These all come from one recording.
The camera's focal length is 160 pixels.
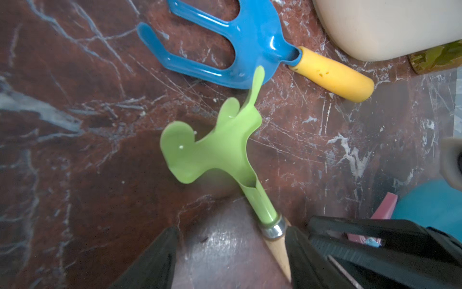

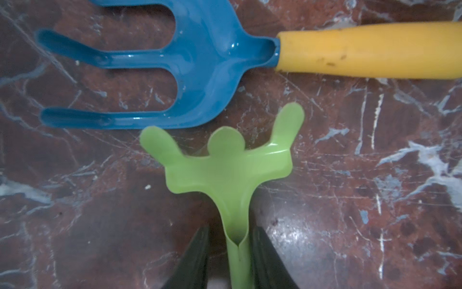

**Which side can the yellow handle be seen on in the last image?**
right

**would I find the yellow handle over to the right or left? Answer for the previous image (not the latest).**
right

